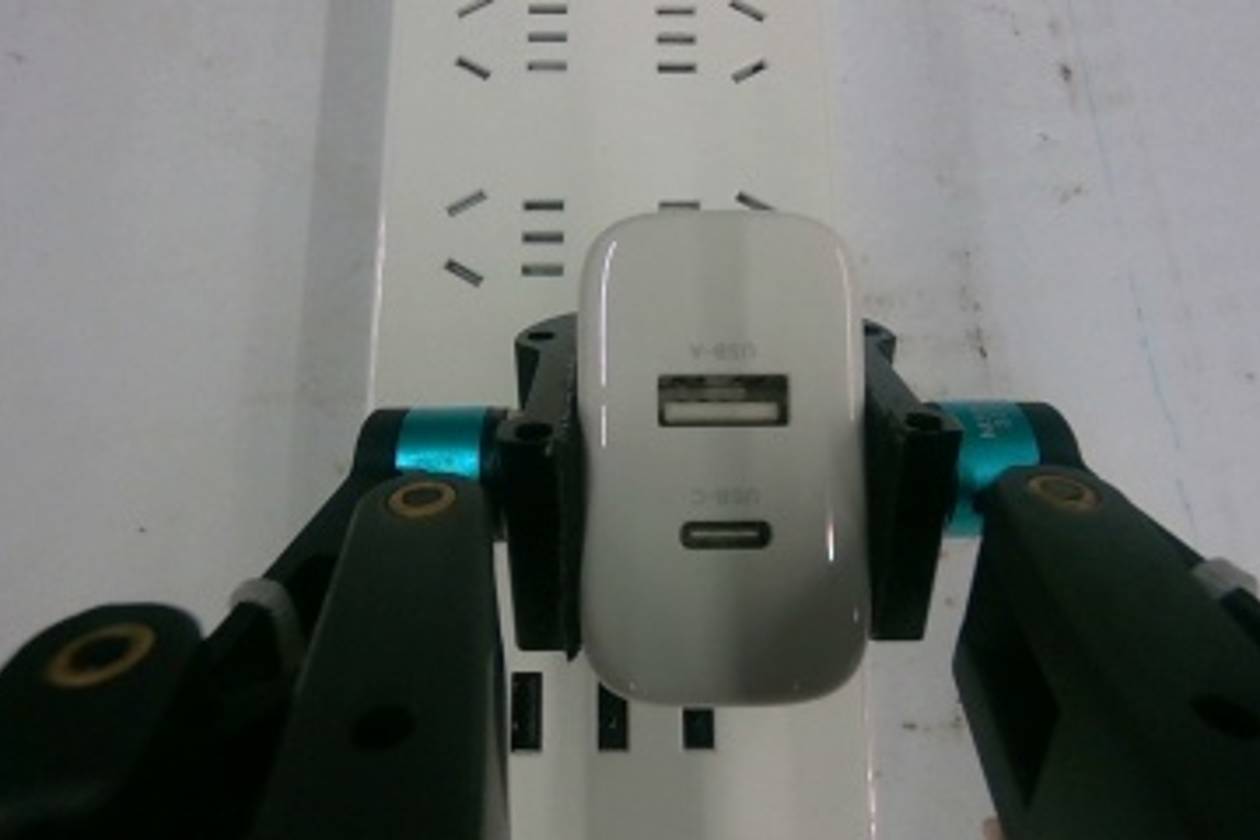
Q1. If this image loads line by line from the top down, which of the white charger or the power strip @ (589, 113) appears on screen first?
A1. the power strip

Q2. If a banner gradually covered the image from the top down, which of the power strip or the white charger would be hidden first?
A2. the power strip

